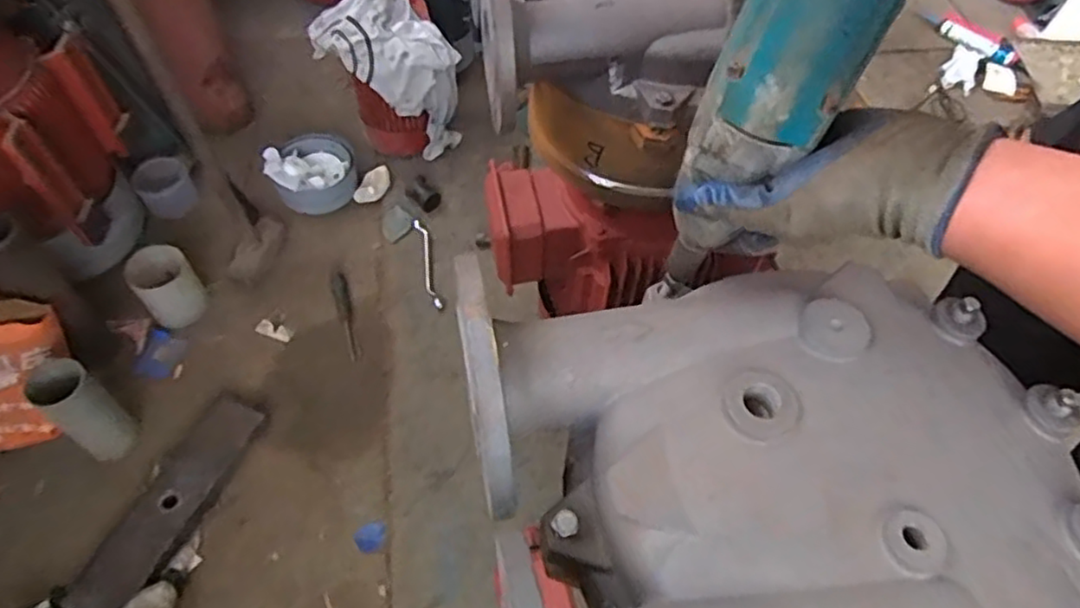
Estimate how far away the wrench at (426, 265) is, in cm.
146.6
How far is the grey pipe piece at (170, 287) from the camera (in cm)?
133.4
